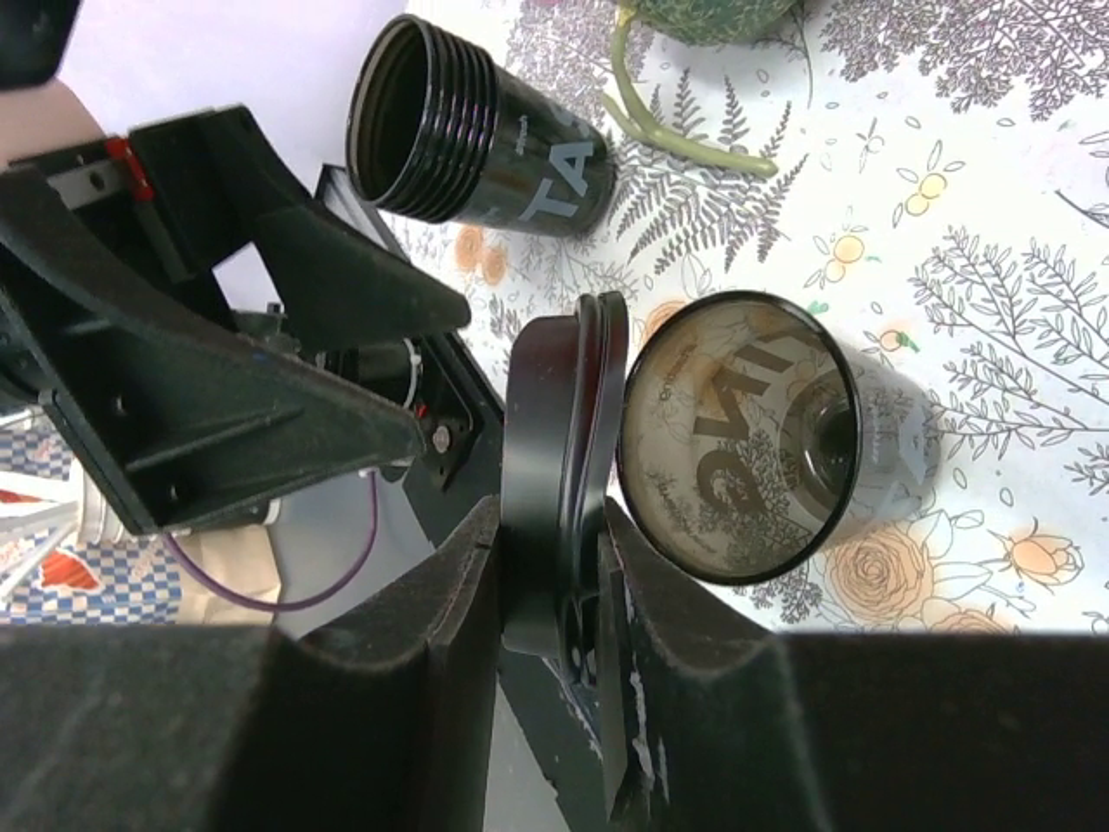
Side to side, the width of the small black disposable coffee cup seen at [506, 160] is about 0.075 m.
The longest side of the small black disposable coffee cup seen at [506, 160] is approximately 0.144 m.
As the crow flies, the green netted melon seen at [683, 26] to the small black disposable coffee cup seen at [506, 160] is 0.098 m.
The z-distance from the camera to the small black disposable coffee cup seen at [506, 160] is 0.325 m.
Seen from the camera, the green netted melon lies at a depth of 0.270 m.
